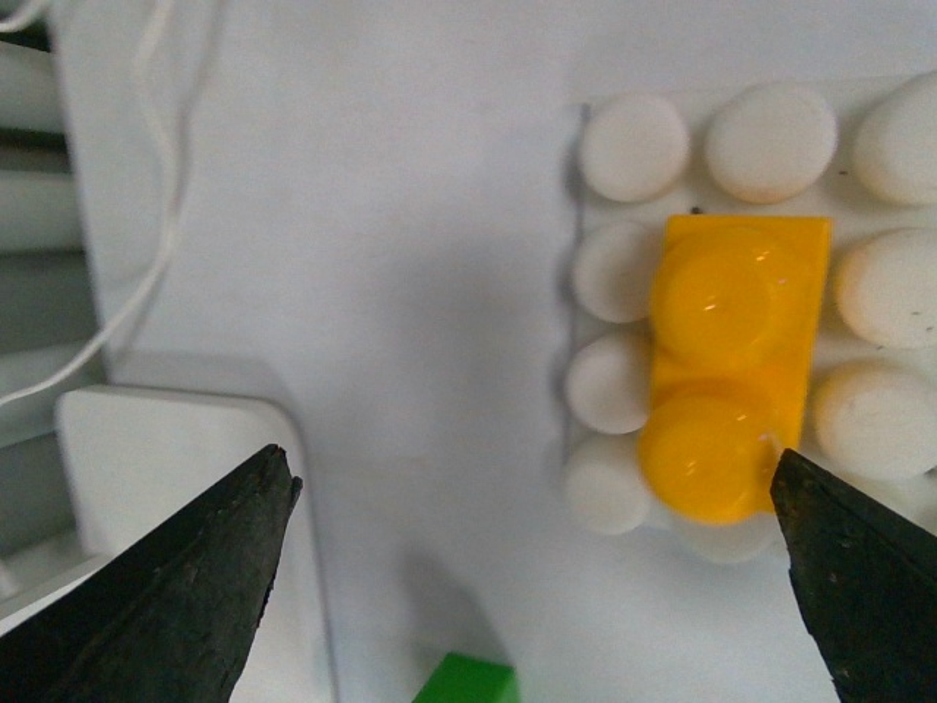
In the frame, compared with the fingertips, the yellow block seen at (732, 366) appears higher.
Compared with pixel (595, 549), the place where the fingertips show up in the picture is higher.
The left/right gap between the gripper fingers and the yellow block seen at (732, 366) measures 43 mm right.
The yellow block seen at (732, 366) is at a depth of 117 mm.
